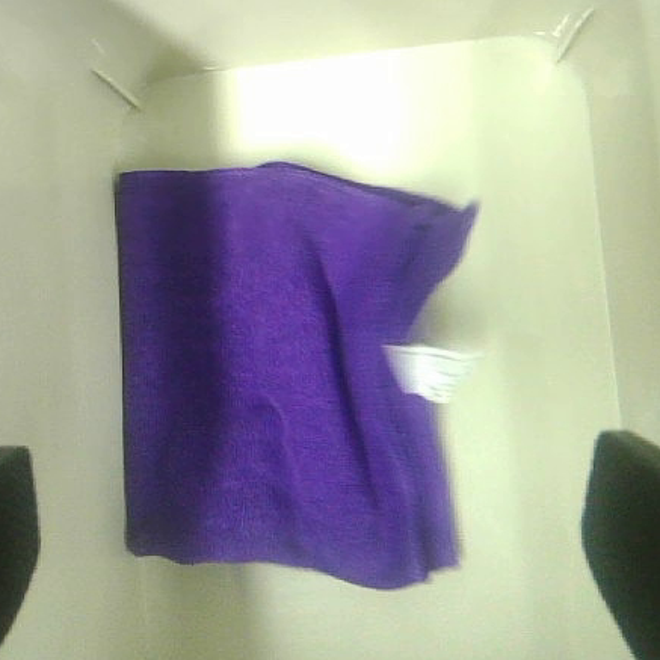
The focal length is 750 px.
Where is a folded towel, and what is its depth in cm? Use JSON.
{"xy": [283, 379], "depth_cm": 34.6}
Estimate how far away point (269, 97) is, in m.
0.367
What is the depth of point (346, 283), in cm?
34.6
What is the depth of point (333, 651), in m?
0.342
